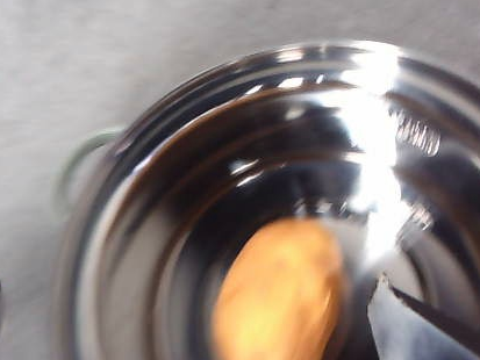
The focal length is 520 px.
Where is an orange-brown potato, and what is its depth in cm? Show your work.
Position in the image: (277, 310)
Endpoints: (221, 288), (331, 331)
Size in pixels = sqrt((331 - 221)**2 + (331 - 288)**2) = 118 px
Real size ~ 5.9 cm
Distance from the camera = focal length * real size / size in pixels = 520 * 5.9 / 118 = 26.0 cm
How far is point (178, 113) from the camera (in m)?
0.295
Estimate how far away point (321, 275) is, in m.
0.257
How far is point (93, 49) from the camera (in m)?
0.535
